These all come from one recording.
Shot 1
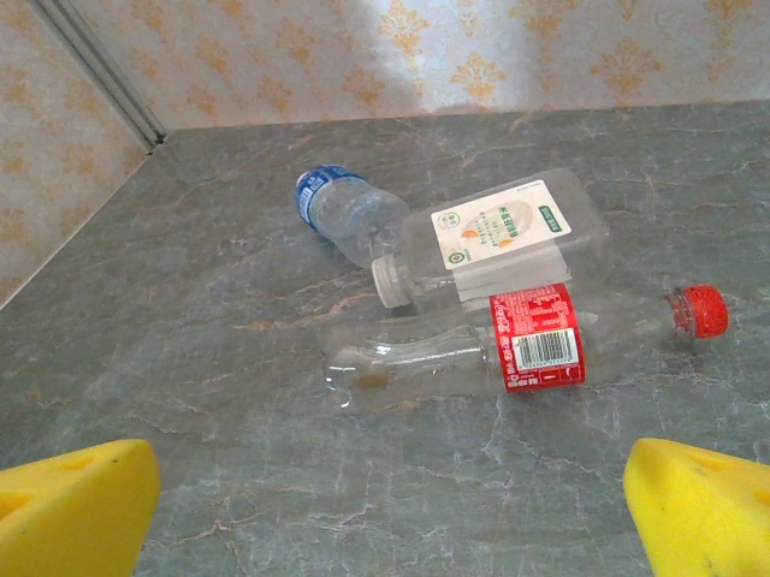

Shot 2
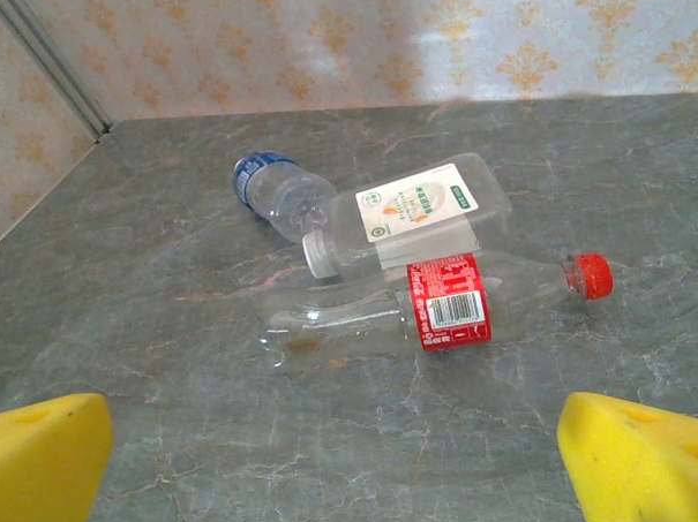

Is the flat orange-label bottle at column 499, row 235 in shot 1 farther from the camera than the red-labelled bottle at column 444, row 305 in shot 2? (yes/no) yes
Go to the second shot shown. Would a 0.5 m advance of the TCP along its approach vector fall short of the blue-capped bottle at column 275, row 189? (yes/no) no
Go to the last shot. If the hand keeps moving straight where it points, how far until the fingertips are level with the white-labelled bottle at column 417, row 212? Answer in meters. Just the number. 0.262
